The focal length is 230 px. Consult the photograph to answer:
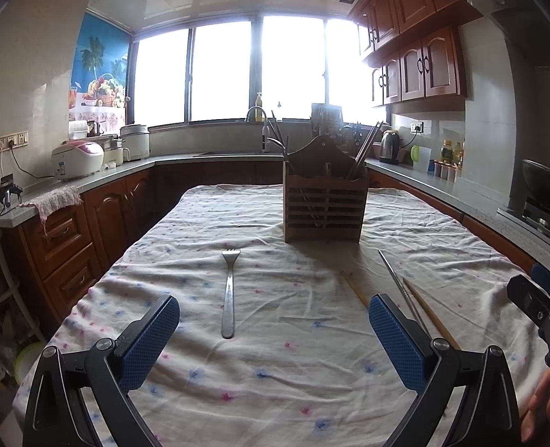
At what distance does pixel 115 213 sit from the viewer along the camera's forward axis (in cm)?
101.2

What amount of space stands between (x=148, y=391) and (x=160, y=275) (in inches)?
7.15

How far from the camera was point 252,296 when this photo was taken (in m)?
0.264

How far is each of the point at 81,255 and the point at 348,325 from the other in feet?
3.498

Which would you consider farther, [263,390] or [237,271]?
[237,271]

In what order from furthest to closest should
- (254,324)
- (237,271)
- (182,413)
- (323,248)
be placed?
(323,248) > (237,271) > (254,324) > (182,413)

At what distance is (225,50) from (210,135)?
0.927 meters

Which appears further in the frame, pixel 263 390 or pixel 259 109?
pixel 259 109

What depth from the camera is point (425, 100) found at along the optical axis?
41.50 inches

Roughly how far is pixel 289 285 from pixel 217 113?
6.983ft

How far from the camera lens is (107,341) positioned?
0.060 meters

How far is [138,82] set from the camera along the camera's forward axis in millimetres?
1800

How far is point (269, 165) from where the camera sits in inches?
56.00

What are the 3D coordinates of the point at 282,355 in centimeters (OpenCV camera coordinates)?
(0.7, 11.8, 18.3)

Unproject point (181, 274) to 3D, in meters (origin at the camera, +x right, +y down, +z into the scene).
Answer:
(-0.128, 0.070, 0.295)

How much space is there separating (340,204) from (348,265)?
111 millimetres

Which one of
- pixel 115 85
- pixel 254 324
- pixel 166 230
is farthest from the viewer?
pixel 115 85

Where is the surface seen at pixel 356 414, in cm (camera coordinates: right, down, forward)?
(6.3, 14.4, 12.2)

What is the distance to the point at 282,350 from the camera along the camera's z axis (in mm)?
190

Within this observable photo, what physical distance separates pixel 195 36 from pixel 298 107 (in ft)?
4.390

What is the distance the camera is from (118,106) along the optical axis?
1692 mm

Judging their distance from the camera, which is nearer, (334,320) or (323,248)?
(334,320)

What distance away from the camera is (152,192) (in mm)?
1418
